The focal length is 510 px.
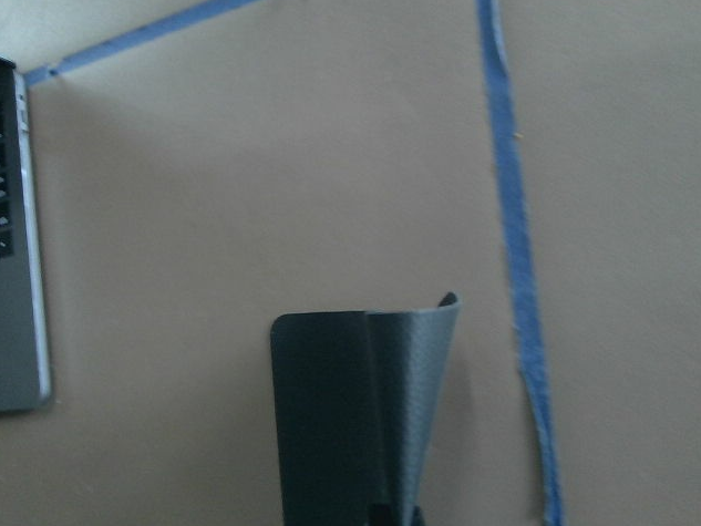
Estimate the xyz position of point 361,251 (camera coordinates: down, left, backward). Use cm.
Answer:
(-0.5, -0.5, -23.3)

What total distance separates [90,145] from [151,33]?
0.075m

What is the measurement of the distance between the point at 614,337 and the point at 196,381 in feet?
0.646

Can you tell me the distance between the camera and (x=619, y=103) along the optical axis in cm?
19.3

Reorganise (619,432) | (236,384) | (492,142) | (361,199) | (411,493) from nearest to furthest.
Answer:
(411,493) → (619,432) → (492,142) → (361,199) → (236,384)

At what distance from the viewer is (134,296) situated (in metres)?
0.286

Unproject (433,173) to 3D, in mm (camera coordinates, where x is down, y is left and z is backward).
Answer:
(-39, -36, -221)

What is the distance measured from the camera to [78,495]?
29.9cm

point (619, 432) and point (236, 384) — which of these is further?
point (236, 384)

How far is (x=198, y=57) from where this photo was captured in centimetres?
27.3

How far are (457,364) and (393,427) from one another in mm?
60

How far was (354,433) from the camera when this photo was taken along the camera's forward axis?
0.702 ft

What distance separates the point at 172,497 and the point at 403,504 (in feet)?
0.534

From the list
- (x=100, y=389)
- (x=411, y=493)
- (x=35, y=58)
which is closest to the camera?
(x=411, y=493)

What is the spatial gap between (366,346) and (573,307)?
8.3cm

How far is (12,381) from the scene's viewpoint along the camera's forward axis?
0.315 meters

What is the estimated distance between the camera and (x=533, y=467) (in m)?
0.202

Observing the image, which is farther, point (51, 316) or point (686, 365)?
point (51, 316)

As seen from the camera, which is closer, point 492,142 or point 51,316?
point 492,142

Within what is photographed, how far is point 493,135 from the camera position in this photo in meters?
0.211

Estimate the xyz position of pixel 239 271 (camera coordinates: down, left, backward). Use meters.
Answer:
(0.004, 0.056, -0.259)

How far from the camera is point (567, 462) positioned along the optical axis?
19.7 cm

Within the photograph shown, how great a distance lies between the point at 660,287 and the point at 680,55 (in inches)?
3.34
